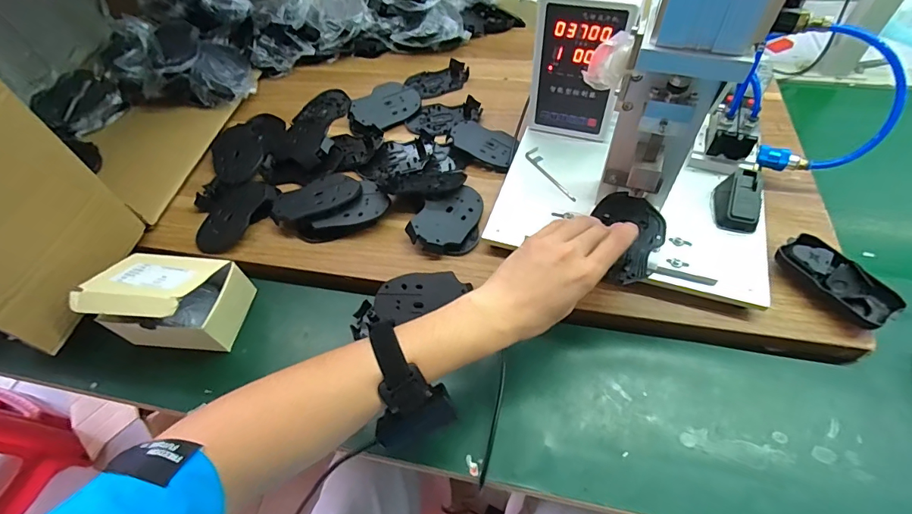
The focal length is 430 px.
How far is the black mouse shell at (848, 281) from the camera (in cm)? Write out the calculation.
Endpoints: (788, 241), (891, 317)
Physical size ≈ 13.4 cm
Size in the image = √((891 − 788)² + (317 − 241)²) = 128 px
Distance = focal length × physical size / size in the image = 430 × 13.4 / 128 = 45.0 cm
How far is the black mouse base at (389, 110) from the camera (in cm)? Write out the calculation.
Endpoints: (350, 126), (419, 93)
Physical size ≈ 11.9 cm
Size in the image = √((419 − 350)² + (126 − 93)²) = 76 px
Distance = focal length × physical size / size in the image = 430 × 11.9 / 76 = 67.3 cm
